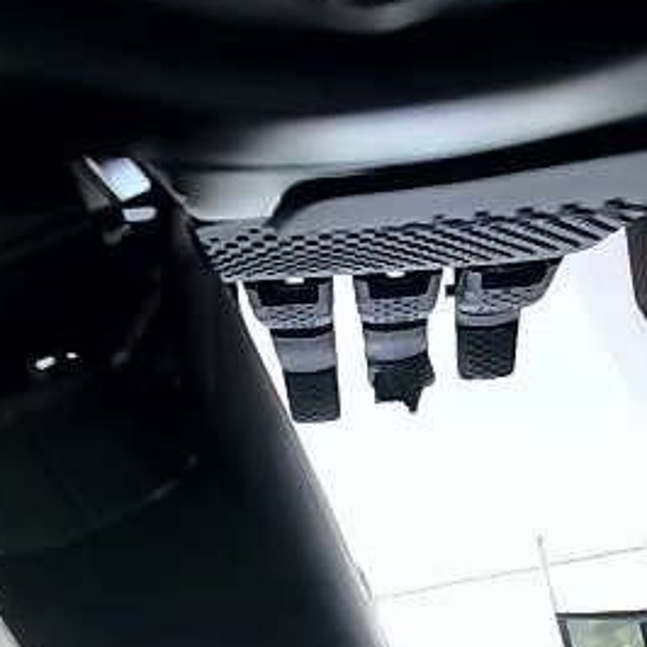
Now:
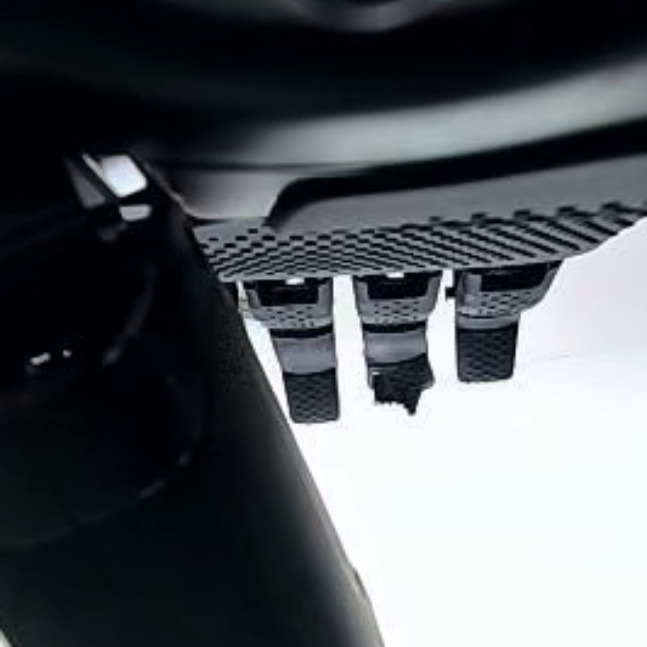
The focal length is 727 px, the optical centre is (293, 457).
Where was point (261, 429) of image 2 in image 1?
on the gripper
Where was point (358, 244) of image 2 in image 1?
on the gripper
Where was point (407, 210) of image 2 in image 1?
on the gripper
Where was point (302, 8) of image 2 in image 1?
on the gripper
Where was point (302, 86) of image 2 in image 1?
on the gripper
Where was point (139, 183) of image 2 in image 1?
on the gripper
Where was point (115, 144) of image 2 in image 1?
on the gripper
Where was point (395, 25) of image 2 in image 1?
on the gripper
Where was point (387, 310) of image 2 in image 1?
on the gripper
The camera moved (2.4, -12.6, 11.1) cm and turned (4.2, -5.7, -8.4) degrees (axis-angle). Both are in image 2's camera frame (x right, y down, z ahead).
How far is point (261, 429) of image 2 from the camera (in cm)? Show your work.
Match in image 1: it moves with the camera, so can't triangulate
Estimated depth: about 7.0 cm
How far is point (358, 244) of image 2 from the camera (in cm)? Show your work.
Match in image 1: it moves with the camera, so can't triangulate
Estimated depth: about 8.7 cm
